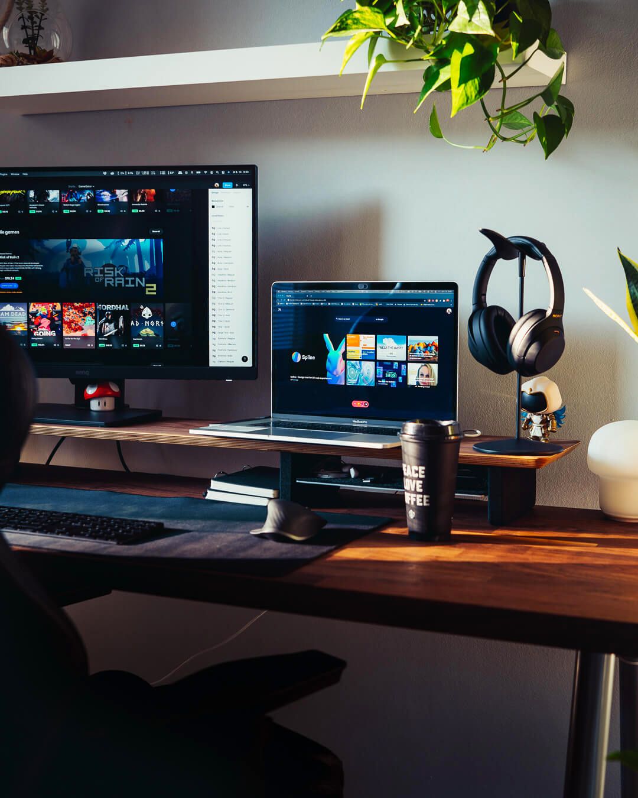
Q: I want to know how far the spot at (89, 221) is from the camera.
a. 213 cm
b. 124 cm
c. 72 cm
d. 365 cm
A: a.
Q: What's nearer the camera in this picture, the sony headphone @ (530, 328) or the monitor stand @ (89, 415)?
a. the sony headphone
b. the monitor stand
A: a.
Q: is the laptop @ (355, 363) closer than 100 cm to the camera
a. No
b. Yes
A: a.
Q: How much farther from the camera is the spot at (116, 365) than the coffee tumbler @ (430, 476)?
a. 75 cm
b. 48 cm
A: b.
Q: From the camera, how far is the headphone stand @ (517, 440)?
a. 39 cm
b. 85 cm
c. 185 cm
d. 404 cm
A: c.
Q: How far from the camera would you say the spot at (471, 243) is?
a. 207 cm
b. 139 cm
A: a.
Q: Could you tell me how far apart the spot at (471, 243) and the laptop @ (355, 363) really are?
a. 30 cm
b. 17 cm
A: a.
